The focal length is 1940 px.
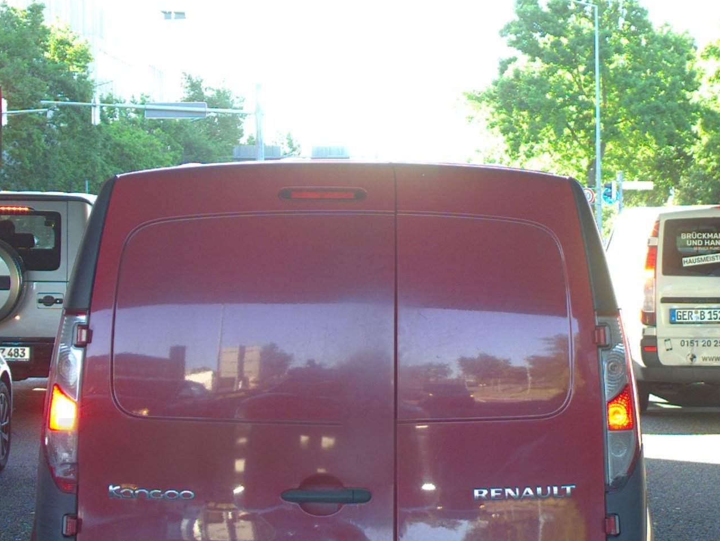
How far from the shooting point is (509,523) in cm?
507

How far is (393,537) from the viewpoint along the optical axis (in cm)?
506

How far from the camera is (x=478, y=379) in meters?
5.10

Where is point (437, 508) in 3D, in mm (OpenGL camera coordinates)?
(203, -620, -5063)

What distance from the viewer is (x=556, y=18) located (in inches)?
2859

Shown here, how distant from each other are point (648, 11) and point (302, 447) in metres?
69.4

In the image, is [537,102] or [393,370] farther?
[537,102]

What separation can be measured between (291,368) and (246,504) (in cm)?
37

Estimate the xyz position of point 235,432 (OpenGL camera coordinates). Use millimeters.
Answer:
(-326, -421, -5090)

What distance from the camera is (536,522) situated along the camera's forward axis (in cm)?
508

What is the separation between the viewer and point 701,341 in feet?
53.6

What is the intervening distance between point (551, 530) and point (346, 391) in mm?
656

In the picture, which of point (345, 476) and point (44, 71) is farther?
point (44, 71)

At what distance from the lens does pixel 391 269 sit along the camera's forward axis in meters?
5.12

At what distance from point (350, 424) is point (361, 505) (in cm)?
21

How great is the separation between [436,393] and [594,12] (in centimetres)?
6986

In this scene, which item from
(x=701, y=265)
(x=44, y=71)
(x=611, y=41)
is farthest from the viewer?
(x=44, y=71)

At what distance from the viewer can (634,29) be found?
74.8 m

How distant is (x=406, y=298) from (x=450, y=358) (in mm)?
197

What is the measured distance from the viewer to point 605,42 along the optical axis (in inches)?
2779

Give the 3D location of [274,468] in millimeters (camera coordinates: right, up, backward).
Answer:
(-223, -515, -5083)

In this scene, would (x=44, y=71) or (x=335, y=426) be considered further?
(x=44, y=71)

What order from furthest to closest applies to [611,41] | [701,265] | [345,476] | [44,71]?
[44,71], [611,41], [701,265], [345,476]
